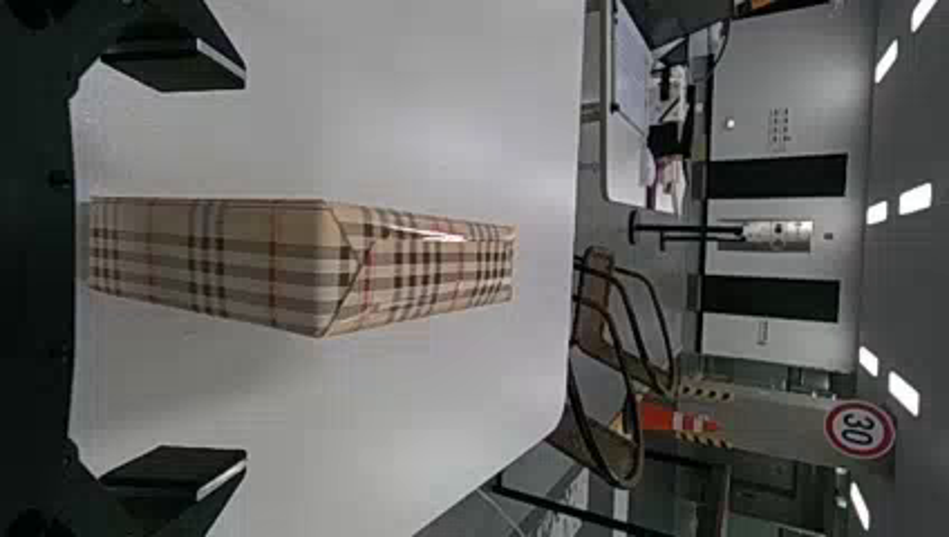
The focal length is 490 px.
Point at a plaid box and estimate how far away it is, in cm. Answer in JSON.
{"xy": [318, 269], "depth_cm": 10.5}
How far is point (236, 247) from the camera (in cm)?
11.6
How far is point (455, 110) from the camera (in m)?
0.345
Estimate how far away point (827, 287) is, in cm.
846.0
